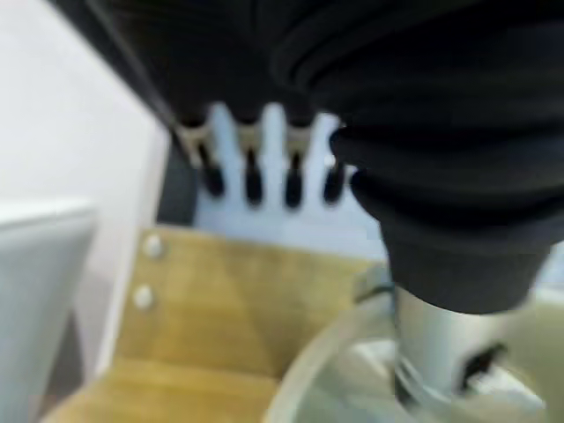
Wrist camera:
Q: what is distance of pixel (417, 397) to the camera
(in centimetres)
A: 12.9 centimetres
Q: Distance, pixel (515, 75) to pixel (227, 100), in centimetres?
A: 8.1 centimetres
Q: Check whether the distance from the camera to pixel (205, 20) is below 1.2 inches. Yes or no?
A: no
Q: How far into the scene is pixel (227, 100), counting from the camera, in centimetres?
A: 9.8 centimetres
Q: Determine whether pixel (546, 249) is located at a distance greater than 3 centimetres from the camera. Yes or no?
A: yes
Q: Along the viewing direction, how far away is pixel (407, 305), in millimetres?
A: 105 millimetres
